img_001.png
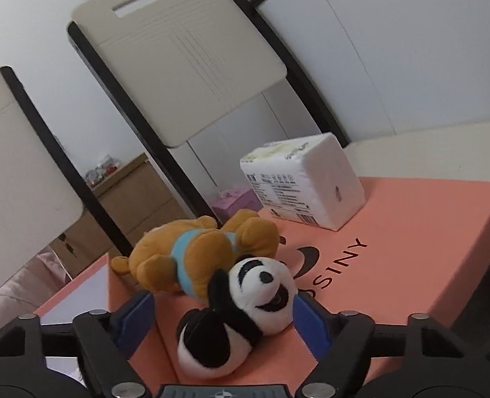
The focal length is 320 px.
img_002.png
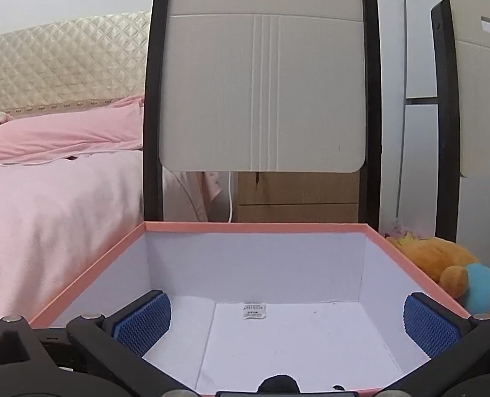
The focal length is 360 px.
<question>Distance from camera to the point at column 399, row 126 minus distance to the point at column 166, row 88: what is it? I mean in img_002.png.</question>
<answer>90.2 cm.</answer>
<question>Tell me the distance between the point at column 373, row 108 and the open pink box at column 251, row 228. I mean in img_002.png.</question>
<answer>24.5 cm.</answer>
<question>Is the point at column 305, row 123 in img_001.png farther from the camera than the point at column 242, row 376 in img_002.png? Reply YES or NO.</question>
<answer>YES.</answer>
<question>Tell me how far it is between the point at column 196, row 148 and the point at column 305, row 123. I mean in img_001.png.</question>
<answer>77.8 cm.</answer>
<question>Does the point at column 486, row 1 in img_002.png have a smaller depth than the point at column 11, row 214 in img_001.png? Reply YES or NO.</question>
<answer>NO.</answer>
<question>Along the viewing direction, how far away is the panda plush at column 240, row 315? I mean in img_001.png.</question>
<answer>21.4 cm.</answer>
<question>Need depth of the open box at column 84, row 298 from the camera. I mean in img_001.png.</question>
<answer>40.8 cm.</answer>
